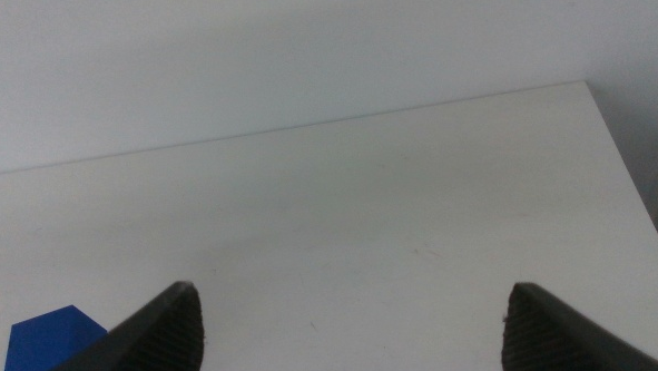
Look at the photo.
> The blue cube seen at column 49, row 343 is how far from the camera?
Roughly 15.1 inches
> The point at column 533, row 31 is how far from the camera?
Roughly 22.9 inches
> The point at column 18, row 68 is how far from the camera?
Roughly 24.6 inches
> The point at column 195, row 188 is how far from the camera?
Roughly 26.1 inches
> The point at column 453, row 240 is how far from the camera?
Roughly 20.8 inches
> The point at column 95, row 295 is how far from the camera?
Roughly 23.0 inches
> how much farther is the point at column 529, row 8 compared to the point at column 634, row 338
Roughly 5.3 inches
